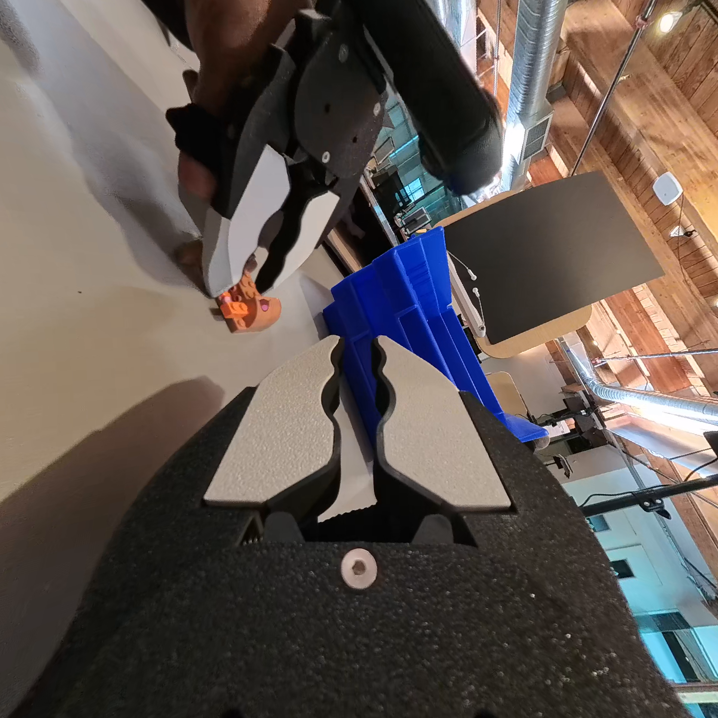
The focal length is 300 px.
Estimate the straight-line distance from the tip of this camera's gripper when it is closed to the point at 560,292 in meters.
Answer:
0.66

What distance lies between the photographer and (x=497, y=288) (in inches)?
25.44

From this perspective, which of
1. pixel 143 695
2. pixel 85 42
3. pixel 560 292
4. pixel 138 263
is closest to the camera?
pixel 143 695

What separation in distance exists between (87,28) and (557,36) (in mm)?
4291

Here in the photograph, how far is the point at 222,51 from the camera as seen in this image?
13.5cm

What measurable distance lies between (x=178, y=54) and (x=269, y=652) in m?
0.46

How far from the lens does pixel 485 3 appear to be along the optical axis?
4.48 metres

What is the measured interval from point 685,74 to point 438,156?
14.295ft

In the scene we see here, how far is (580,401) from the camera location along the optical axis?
5.135ft

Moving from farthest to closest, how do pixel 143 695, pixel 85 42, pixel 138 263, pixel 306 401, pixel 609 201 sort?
pixel 609 201 > pixel 85 42 > pixel 138 263 > pixel 306 401 > pixel 143 695

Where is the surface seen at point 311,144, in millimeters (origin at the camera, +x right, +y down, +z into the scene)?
(-24, -111, 155)

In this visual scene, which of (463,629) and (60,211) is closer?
(463,629)

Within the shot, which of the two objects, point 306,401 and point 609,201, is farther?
point 609,201

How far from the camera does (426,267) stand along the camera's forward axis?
13.78 inches

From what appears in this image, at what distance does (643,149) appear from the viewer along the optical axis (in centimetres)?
281.1

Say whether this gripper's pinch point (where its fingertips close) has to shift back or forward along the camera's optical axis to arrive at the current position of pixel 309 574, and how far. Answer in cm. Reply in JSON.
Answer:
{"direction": "back", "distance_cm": 9.5}

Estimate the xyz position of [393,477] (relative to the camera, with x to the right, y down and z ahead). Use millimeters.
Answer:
(8, 27, 70)

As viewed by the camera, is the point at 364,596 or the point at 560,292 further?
the point at 560,292

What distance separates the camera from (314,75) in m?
0.13

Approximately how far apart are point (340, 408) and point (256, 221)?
0.17 metres

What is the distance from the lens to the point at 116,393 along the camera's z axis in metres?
0.12

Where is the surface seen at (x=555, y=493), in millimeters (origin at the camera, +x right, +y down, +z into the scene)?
(44, 30, 67)

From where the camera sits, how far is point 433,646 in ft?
0.14

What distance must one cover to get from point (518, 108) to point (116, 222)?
4.95m

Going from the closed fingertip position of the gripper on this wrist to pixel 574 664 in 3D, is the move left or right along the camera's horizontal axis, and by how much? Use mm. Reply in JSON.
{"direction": "right", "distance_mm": 30}

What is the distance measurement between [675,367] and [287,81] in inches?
248.72

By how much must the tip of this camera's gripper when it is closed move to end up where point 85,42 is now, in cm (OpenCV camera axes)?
(-17.5, -19.5, 4.9)
